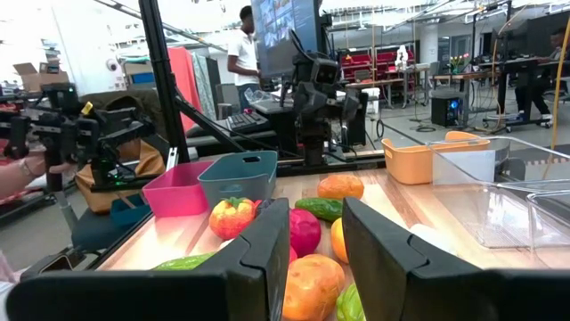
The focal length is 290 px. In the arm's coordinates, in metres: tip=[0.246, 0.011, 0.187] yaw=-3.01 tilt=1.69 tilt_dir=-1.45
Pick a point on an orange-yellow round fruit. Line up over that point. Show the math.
Orange-yellow round fruit: at (339, 186)
Going straight down, the gripper lands: below the picture
Error right in the picture: about 0.072 m
Error up in the picture: about 0.413 m
Picture right, in the arm's axes = (cos(yaw), sin(yaw)) = (cos(-3.01), sin(-3.01)) = (-0.991, -0.131)
Picture up, in the arm's axes = (-sin(yaw), cos(yaw)) = (0.131, -0.991)
Move = error right * picture right + error up * picture up = 0.072 * (-0.991, -0.131) + 0.413 * (0.131, -0.991) = (-0.017, -0.419) m
Goal = tip + move = (0.246, 0.011) + (-0.017, -0.419) = (0.229, -0.408) m
Length of the move = sqrt((-0.017)^2 + (-0.419)^2) = 0.419 m
Lined up before the move (within 0.02 m)? 0.419 >= 0.02, so no
